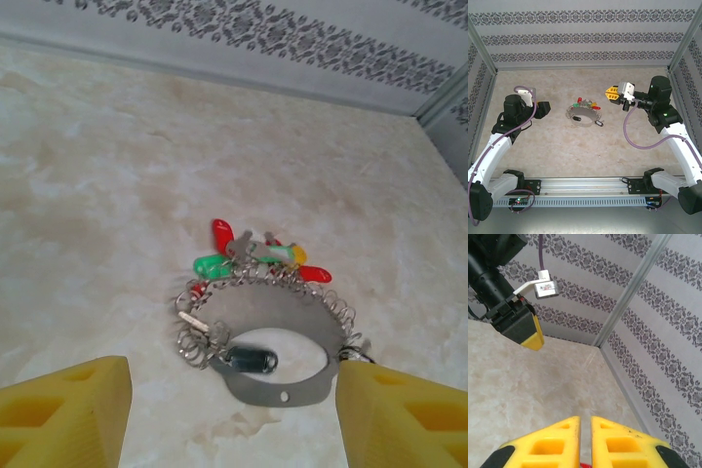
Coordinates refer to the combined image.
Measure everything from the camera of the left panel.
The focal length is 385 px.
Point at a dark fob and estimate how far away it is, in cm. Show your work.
Pixel: (253, 360)
Opposite edges: (248, 372), (250, 346)
Size in pixels = √((250 − 248)² + (372 − 346)²) = 26 px
Real size ≈ 2.2 cm
Depth = focal length × real size / size in pixels = 385 × 2.2 / 26 = 32.6 cm
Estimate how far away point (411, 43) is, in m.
0.668
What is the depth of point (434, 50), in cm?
70.3
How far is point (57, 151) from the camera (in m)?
0.370
